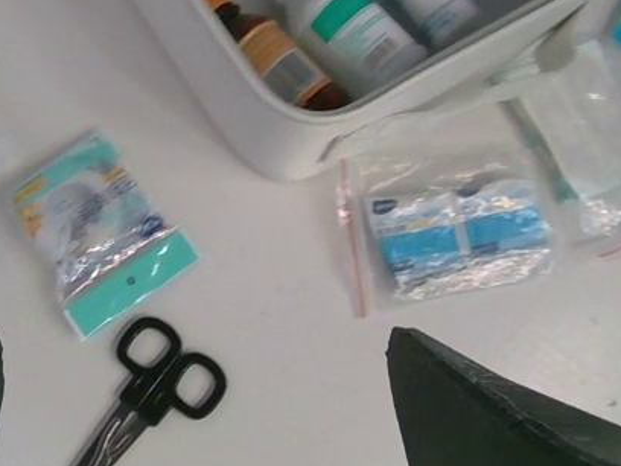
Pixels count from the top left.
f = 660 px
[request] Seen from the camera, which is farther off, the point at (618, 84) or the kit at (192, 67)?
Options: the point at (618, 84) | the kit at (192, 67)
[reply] the point at (618, 84)
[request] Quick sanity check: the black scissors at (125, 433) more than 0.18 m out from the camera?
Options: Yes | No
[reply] Yes
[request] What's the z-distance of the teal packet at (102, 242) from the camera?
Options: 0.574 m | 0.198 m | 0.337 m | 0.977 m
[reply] 0.337 m
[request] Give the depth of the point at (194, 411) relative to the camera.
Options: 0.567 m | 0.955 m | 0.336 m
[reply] 0.336 m
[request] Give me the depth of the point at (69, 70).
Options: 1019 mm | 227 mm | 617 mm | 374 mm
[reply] 374 mm
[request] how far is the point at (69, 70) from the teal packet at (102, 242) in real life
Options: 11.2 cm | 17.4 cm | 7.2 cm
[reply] 11.2 cm
